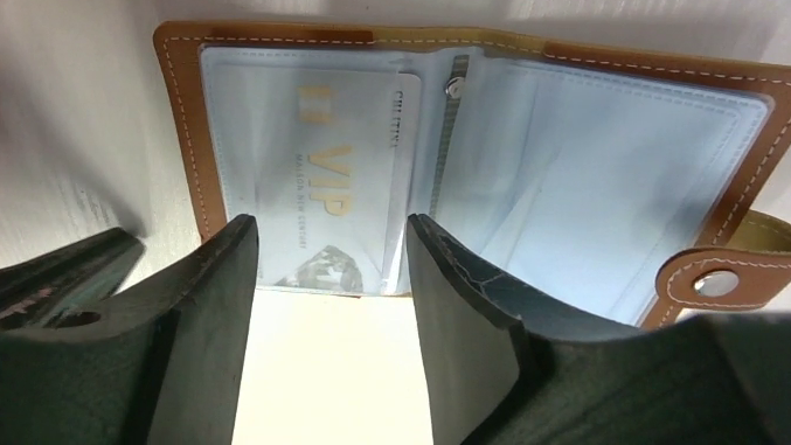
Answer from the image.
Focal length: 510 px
Lining my fingers up with the brown card holder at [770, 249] takes a sideways move of 11.4 centimeters to the right.
